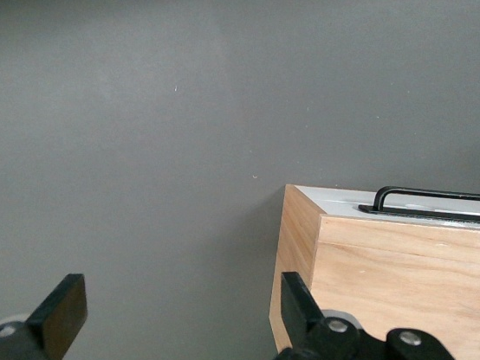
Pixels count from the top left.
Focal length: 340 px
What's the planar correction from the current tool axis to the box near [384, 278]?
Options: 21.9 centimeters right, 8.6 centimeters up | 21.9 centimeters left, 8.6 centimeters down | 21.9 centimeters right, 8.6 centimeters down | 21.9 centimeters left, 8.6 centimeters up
21.9 centimeters right, 8.6 centimeters down
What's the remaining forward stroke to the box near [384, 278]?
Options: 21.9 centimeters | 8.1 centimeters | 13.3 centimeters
21.9 centimeters
